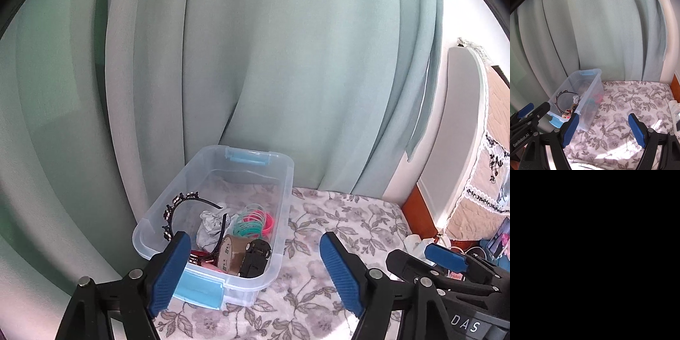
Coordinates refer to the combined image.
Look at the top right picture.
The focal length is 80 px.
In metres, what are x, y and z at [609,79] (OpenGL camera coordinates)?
(0.099, 0.039, -0.544)

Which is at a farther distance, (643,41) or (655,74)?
(655,74)

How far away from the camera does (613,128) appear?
30.9 centimetres

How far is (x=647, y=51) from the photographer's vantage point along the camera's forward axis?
0.31 meters

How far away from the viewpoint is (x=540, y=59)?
34.7 centimetres

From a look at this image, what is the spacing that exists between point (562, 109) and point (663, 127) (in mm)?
515

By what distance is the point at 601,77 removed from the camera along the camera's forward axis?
539mm

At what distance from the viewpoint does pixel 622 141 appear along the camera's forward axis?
0.25m

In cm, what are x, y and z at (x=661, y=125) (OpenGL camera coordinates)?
(28.4, -17.1, -22.5)

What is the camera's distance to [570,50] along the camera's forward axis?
1.398ft

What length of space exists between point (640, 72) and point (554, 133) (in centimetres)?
47.6

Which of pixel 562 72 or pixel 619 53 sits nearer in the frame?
pixel 619 53

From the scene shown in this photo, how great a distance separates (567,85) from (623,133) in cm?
38.7

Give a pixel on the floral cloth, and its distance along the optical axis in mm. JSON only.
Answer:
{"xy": [627, 98], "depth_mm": 409}

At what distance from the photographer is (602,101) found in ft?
1.49

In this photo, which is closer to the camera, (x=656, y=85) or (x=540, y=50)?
(x=540, y=50)

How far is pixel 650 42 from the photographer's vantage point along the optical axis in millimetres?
266

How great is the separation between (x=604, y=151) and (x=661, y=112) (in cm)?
31.8
